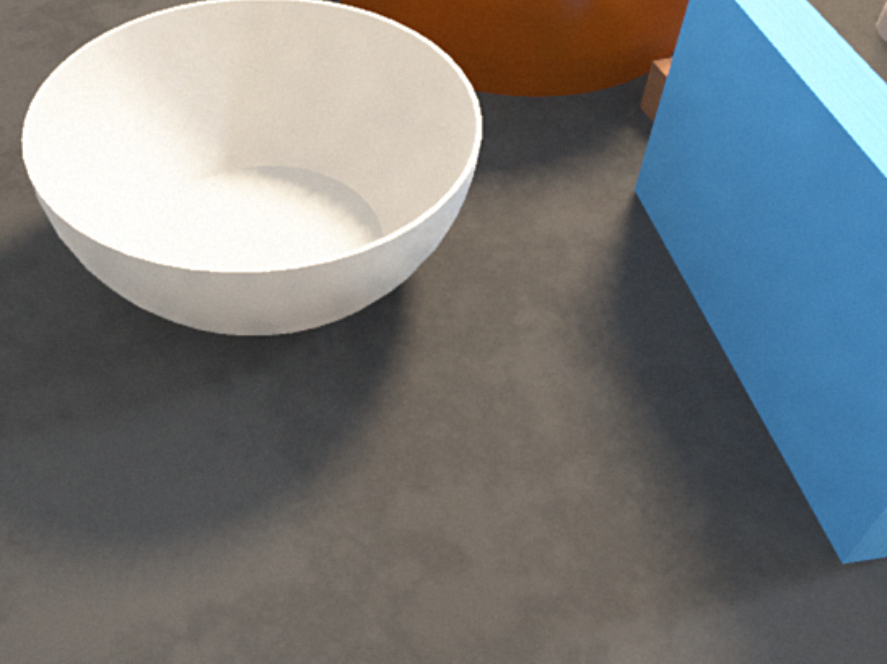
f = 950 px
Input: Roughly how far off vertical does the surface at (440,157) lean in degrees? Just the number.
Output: 26
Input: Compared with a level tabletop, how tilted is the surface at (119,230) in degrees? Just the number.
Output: 48
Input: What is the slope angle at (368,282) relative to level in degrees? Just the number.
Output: 78
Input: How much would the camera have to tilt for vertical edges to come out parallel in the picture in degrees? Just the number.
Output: 49
